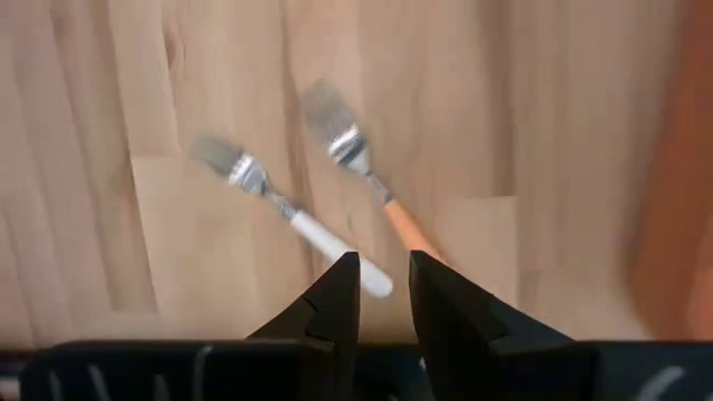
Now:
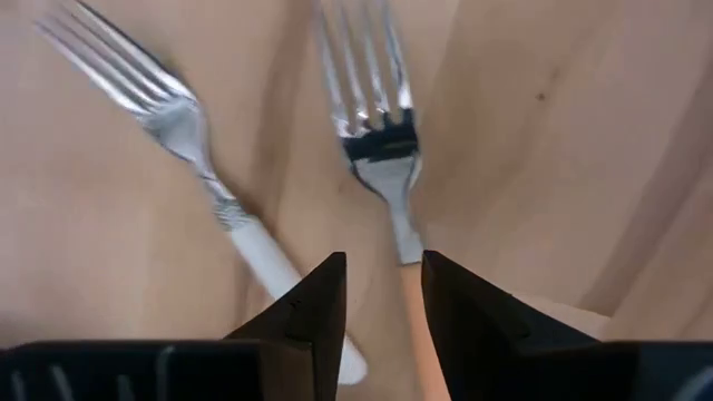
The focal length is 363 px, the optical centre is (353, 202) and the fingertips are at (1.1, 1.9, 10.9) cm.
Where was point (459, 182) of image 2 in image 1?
[396, 152]
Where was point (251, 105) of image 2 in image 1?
[283, 155]
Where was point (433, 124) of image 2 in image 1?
[371, 130]
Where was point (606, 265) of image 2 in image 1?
[494, 167]
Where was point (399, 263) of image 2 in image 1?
[382, 203]
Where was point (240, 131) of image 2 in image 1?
[281, 168]
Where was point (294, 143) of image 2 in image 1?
[310, 166]
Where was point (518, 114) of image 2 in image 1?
[408, 111]
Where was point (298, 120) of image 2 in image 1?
[308, 155]
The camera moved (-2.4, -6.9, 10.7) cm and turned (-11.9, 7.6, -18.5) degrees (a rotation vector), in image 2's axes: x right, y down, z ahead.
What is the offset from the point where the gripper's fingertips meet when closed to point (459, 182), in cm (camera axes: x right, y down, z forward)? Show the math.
Same point in image 1: (396, 152)
Lens distortion: small
With the camera's turn undone = (396, 152) rotated by (11.9, -7.6, 18.5) degrees = (376, 83)
Parallax in y = 83 − 182 = -99 px
Pixels from centre = 83 − 202 = -119 px
Depth = (focal length × move down − pixels from centre × move ahead) / parallax = (363 × (-6.9) − (-119) × 10.7) / (-99) = (-2504.7 − (-1273.3)) / (-99) = -1231.4 / (-99) = 12.4 cm
Right of the camera = (x − centre x) × depth / focal length = (459 − 353) × 12.4 / 363 = 3.6 cm
Down from the camera = (y − centre y) × depth / focal length = (182 − 202) × 12.4 / 363 = -0.7 cm
Offset = (right, down, depth) − fingertips = (3.6, -0.7, 12.4) − (1.1, 1.9, 10.9) = (2.5, -2.6, 1.5) cm
Between the fingers? no
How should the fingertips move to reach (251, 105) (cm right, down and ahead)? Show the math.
Same point in image 1: (283, 155)
Lens distortion: small
With the camera's turn undone = (283, 155) rotated by (11.9, -7.6, 18.5) degrees = (260, 43)
Parallax in y = 43 − 105 = -62 px
Pixels from centre = 43 − 202 = -159 px
Depth = (focal length × move down − pixels from centre × move ahead) / parallax = (363 × (-6.9) − (-159) × 10.7) / (-62) = (-2504.7 − (-1701.3)) / (-62) = -803.4 / (-62) = 13.0 cm
Right of the camera = (x − centre x) × depth / focal length = (251 − 353) × 13.0 / 363 = -3.7 cm
Down from the camera = (y − centre y) × depth / focal length = (105 − 202) × 13.0 / 363 = -3.5 cm
Offset = (right, down, depth) − fingertips = (-3.7, -3.5, 13.0) − (1.1, 1.9, 10.9) = (-4.8, -5.4, 2.1) cm
Between the fingers? no
